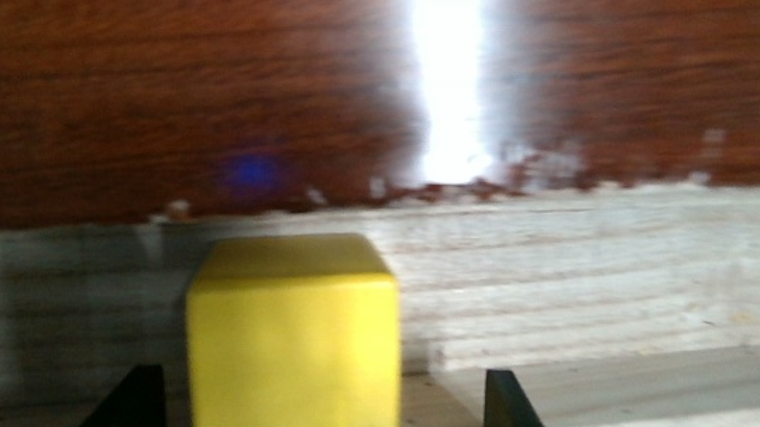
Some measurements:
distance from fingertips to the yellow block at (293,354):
4.7 cm.
